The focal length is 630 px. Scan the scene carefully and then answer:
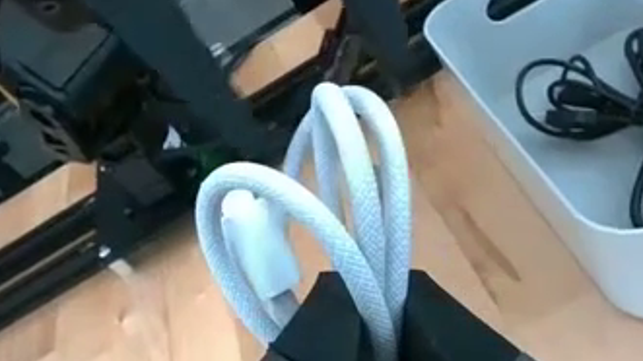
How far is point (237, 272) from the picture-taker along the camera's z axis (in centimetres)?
10.6

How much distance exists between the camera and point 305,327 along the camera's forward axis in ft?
0.264

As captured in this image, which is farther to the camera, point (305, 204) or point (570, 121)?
point (570, 121)

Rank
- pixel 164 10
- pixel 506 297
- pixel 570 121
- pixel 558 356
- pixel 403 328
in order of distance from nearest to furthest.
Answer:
1. pixel 403 328
2. pixel 164 10
3. pixel 558 356
4. pixel 506 297
5. pixel 570 121

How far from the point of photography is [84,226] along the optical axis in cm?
51.3

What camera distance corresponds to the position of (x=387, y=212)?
0.318ft

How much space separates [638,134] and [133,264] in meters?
0.353

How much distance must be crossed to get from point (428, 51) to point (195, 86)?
34.9 centimetres

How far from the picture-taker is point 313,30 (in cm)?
56.4

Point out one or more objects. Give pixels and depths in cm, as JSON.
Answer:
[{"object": "white bin", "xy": [607, 257], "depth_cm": 23.9}]

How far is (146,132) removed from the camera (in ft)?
1.450

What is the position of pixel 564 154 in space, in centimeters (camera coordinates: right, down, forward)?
(13.7, -1.5, 35.5)

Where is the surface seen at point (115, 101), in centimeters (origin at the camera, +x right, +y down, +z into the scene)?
(-13.5, -5.1, 41.2)

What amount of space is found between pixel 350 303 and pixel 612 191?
10.94 inches

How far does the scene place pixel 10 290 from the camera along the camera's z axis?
19.77 inches

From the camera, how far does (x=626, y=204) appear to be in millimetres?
316

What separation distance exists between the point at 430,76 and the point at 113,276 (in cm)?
28.0

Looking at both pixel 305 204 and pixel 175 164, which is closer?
pixel 305 204
